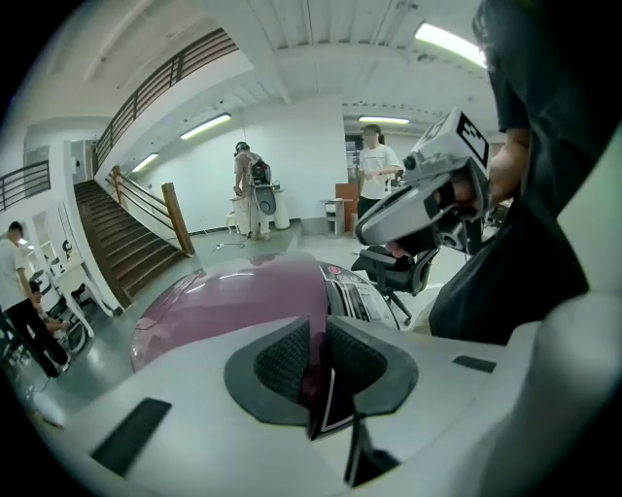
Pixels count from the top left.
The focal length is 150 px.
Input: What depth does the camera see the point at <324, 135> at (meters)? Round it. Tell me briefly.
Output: In camera coordinates, the point at <324, 135> has a depth of 2.42 meters.
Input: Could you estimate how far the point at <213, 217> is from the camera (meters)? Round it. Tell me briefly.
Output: The point at <213, 217> is at a depth of 3.18 meters.
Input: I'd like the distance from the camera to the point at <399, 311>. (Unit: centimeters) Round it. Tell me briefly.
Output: Looking through the camera, the point at <399, 311> is about 118 centimeters away.
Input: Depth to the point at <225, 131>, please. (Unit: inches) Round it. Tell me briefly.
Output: Measured from the camera, the point at <225, 131> is 92 inches away.
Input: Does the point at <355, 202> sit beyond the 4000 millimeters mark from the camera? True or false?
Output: False.
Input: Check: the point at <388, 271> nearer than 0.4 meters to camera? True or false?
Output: False.
